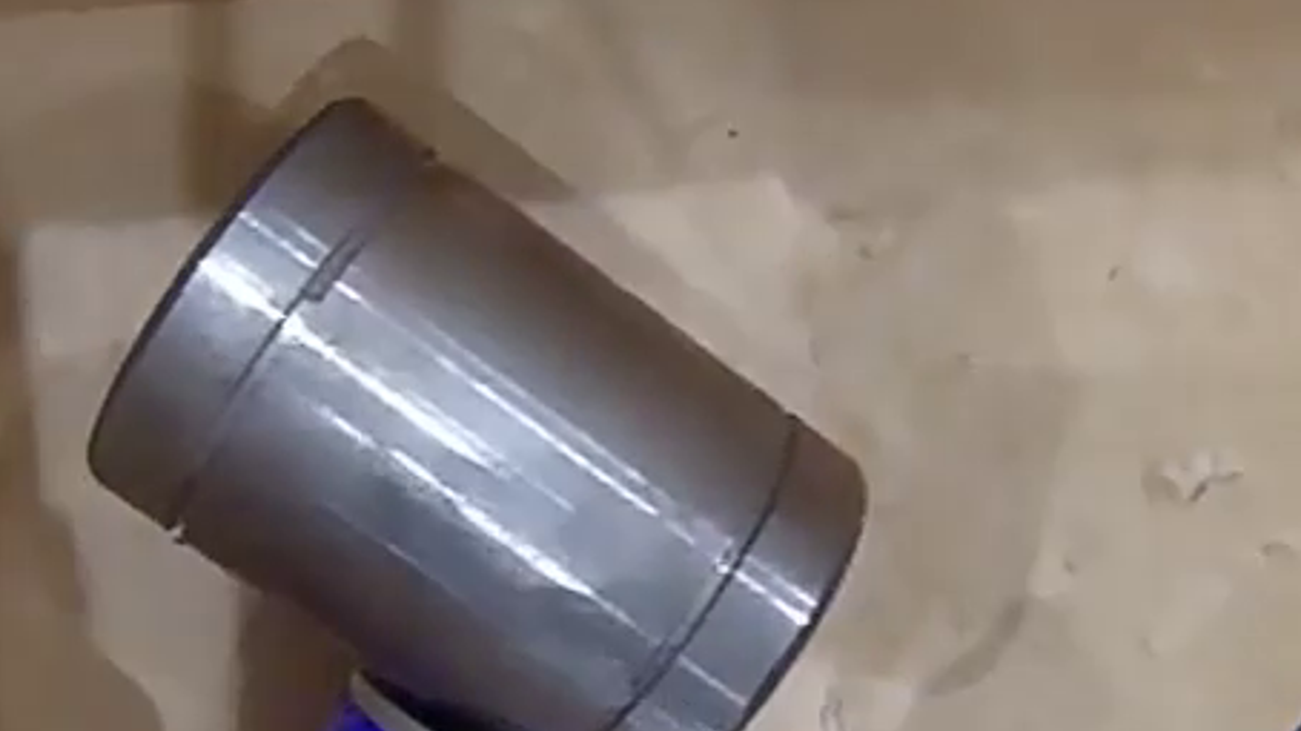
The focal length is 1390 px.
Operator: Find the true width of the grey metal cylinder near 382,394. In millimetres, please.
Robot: The grey metal cylinder near 382,394: about 45 millimetres.
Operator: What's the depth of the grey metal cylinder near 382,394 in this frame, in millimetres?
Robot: It's about 130 millimetres away.
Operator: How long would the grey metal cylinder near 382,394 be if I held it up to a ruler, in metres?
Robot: Probably 0.068 metres.
